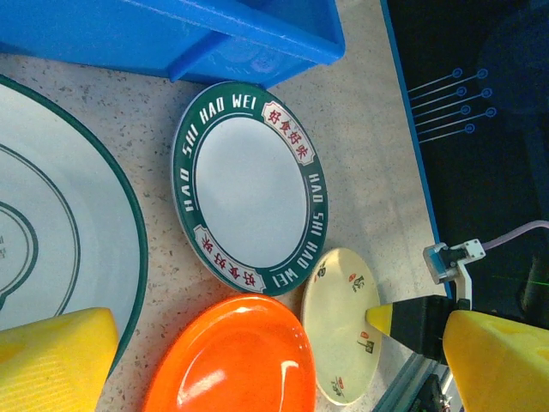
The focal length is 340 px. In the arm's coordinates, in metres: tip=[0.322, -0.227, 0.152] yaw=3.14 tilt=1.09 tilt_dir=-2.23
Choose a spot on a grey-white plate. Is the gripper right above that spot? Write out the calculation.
Grey-white plate: at (51, 232)
Going straight down, the gripper lands at: (91, 318)
Error right in the image ≈ -0.027 m
Error up in the image ≈ 0.043 m
Image right, in the arm's axes = (cos(yaw), sin(yaw)) = (cos(3.14), sin(3.14)) = (-1.000, 0.002)
Image up, in the arm's axes = (-sin(yaw), cos(yaw)) = (-0.002, -1.000)
Move = error right × image right + error up × image up = -0.027 × (-1.000, 0.002) + 0.043 × (-0.002, -1.000) = (0.027, -0.043) m
Target = tip + move = (0.322, -0.227) + (0.027, -0.043) = (0.349, -0.270) m
Distance to move = √(0.027² + (-0.043)²) = 0.051 m
Lined up (within 0.02 m)? 0.051 ≥ 0.02, so no
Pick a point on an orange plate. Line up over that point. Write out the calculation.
Orange plate: at (232, 360)
Going straight down, the gripper lands at: (91, 318)
Error right in the image ≈ 0.103 m
Error up in the image ≈ -0.030 m
Image right, in the arm's axes = (cos(yaw), sin(yaw)) = (cos(3.14), sin(3.14)) = (-1.000, 0.002)
Image up, in the arm's axes = (-sin(yaw), cos(yaw)) = (-0.002, -1.000)
Move = error right × image right + error up × image up = 0.103 × (-1.000, 0.002) + (-0.030) × (-0.002, -1.000) = (-0.103, 0.030) m
Target = tip + move = (0.322, -0.227) + (-0.103, 0.030) = (0.219, -0.197) m
Distance to move = √((-0.103)² + 0.030²) = 0.107 m
Lined up already (within 0.02 m)? 0.107 ≥ 0.02, so no
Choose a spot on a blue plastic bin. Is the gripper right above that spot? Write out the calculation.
Blue plastic bin: at (214, 35)
Going straight down, the gripper lands at: (91, 318)
Error right in the image ≈ 0.014 m
Error up in the image ≈ 0.153 m
Image right, in the arm's axes = (cos(yaw), sin(yaw)) = (cos(3.14), sin(3.14)) = (-1.000, 0.002)
Image up, in the arm's axes = (-sin(yaw), cos(yaw)) = (-0.002, -1.000)
Move = error right × image right + error up × image up = 0.014 × (-1.000, 0.002) + 0.153 × (-0.002, -1.000) = (-0.014, -0.153) m
Target = tip + move = (0.322, -0.227) + (-0.014, -0.153) = (0.308, -0.380) m
Distance to move = √((-0.014)² + (-0.153)²) = 0.154 m
Lined up (within 0.02 m)? 0.154 ≥ 0.02, so no
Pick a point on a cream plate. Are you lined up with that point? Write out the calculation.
Cream plate: at (343, 326)
Going straight down, the gripper lands at: (91, 318)
Error right in the image ≈ 0.265 m
Error up in the image ≈ -0.011 m
Image right, in the arm's axes = (cos(yaw), sin(yaw)) = (cos(3.14), sin(3.14)) = (-1.000, 0.002)
Image up, in the arm's axes = (-sin(yaw), cos(yaw)) = (-0.002, -1.000)
Move = error right × image right + error up × image up = 0.265 × (-1.000, 0.002) + (-0.011) × (-0.002, -1.000) = (-0.265, 0.012) m
Target = tip + move = (0.322, -0.227) + (-0.265, 0.012) = (0.057, -0.215) m
Distance to move = √((-0.265)² + 0.012²) = 0.265 m
Lined up (within 0.02 m)? 0.265 ≥ 0.02, so no
